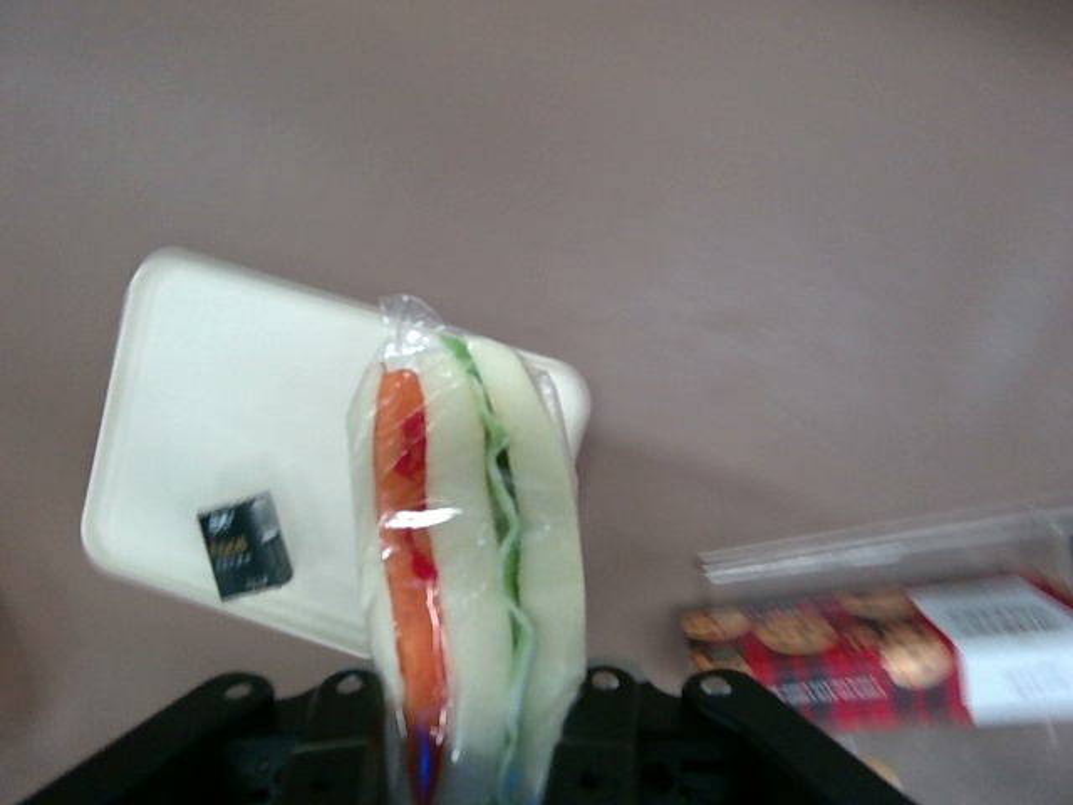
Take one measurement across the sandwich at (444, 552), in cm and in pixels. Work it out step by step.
Physical size: about 4.0 cm
Opposite edges: (358, 559), (579, 542)
Apparent size = sqrt((579 - 358)^2 + (559 - 542)^2) = 222 px
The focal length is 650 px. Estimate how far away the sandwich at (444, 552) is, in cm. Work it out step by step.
Distance = focal length * physical size / apparent size = 650 * 4.0 / 222 = 11.7 cm
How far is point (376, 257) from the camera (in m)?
0.486
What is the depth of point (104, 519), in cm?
52.7
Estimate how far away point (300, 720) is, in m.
0.100
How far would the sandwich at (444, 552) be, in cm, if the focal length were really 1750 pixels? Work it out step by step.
Distance = focal length * physical size / apparent size = 1750 * 4.0 / 222 = 31.5 cm
